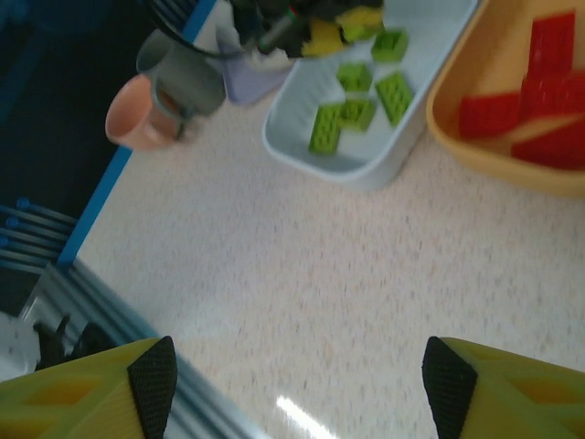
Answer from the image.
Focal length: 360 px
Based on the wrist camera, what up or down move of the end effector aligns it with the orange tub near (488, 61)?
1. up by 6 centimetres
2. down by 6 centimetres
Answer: 1
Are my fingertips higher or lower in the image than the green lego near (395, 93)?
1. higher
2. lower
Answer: 2
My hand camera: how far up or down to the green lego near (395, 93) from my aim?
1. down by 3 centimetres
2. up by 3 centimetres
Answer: 2
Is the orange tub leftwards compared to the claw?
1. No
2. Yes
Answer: 1
